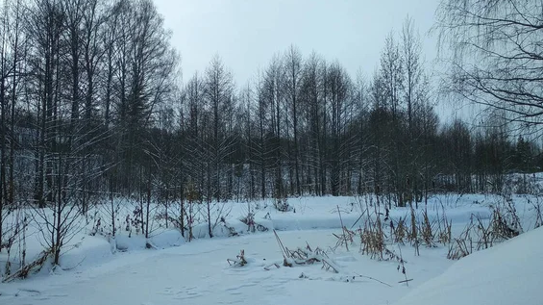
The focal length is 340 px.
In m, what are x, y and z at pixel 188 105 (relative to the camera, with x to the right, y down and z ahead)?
(-6.66, -3.80, 27.56)

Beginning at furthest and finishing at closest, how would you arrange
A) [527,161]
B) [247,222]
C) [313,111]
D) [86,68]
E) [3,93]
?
1. [313,111]
2. [86,68]
3. [247,222]
4. [527,161]
5. [3,93]

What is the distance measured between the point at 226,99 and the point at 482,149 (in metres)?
18.2

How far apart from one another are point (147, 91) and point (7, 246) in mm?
15408

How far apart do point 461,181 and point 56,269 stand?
2625 cm

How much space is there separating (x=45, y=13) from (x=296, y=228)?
433 inches

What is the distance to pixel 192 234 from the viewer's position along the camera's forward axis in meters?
8.35

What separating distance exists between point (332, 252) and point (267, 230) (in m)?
4.06

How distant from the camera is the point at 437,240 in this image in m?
6.31

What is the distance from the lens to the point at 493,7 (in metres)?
6.31

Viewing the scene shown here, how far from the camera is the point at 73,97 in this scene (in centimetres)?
1253

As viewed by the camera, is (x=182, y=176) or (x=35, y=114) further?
(x=35, y=114)

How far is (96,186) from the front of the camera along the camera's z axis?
462 inches

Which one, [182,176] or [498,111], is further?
[182,176]

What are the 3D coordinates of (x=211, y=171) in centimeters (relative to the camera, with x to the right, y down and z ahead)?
(-267, 86, 1536)

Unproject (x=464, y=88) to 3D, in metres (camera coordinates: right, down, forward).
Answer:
(3.85, -1.26, 6.75)

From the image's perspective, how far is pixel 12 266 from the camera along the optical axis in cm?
472

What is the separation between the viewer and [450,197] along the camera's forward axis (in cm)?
1671

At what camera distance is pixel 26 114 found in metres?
8.99

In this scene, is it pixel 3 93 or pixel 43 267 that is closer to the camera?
pixel 43 267

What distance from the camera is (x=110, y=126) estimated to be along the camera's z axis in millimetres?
16870

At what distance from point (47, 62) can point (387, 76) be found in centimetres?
1207

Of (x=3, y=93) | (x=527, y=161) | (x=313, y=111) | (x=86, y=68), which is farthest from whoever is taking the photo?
(x=313, y=111)
